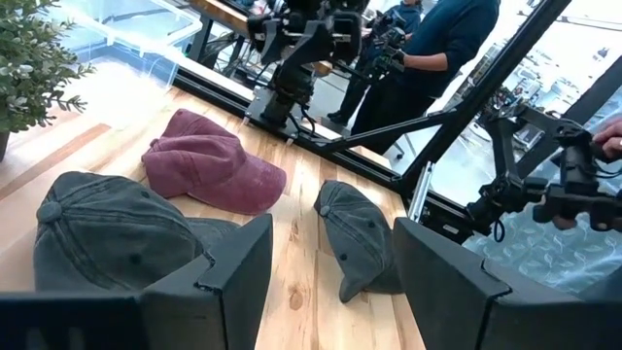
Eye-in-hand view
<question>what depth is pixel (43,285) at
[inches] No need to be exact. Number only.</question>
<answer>9</answer>
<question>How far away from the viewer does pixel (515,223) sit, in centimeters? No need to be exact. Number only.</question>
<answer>109</answer>
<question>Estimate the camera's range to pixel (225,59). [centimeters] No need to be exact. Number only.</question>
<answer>293</answer>
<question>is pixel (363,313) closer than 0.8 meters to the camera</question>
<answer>yes</answer>
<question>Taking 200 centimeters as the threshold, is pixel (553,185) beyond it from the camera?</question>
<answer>no</answer>
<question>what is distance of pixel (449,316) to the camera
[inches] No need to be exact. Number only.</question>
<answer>3</answer>
